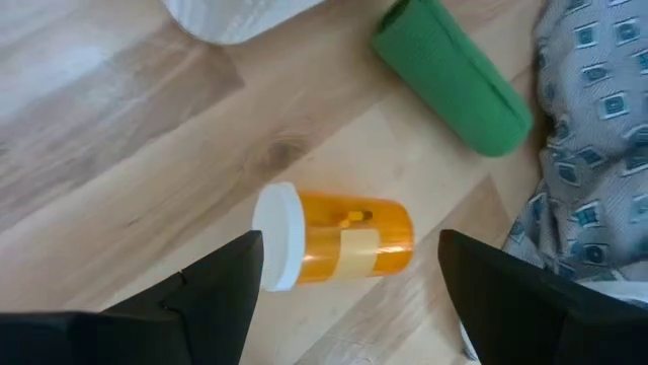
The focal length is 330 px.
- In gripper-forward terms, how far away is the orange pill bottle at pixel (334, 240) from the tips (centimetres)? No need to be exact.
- 2 centimeters
